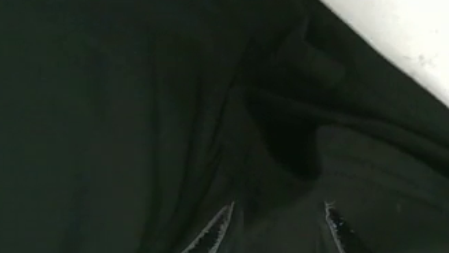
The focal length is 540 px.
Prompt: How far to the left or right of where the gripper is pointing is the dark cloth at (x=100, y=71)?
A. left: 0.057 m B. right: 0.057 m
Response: A. left: 0.057 m

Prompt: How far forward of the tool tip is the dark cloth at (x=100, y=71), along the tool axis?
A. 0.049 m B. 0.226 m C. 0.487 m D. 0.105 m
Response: A. 0.049 m

